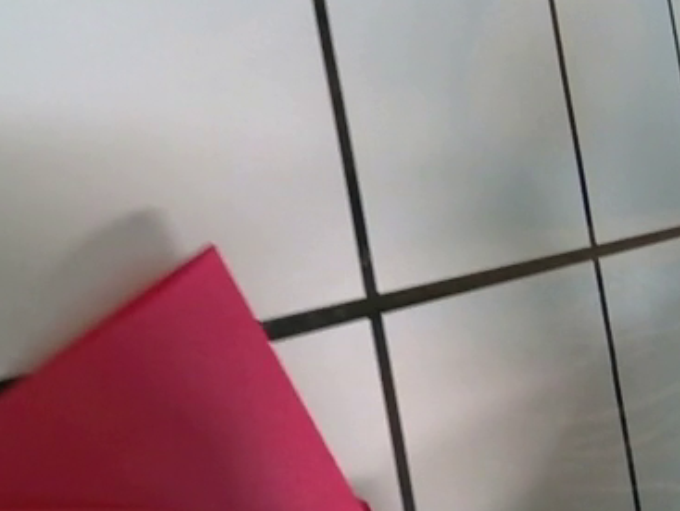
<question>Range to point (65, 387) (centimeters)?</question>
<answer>9.2</answer>
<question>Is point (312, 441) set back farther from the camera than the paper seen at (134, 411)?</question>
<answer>Yes</answer>
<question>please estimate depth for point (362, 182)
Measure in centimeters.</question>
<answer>14.5</answer>
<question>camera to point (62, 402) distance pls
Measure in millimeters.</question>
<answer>92</answer>
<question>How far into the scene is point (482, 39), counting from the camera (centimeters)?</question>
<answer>18.7</answer>
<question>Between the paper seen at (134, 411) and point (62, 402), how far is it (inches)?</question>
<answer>0.4</answer>
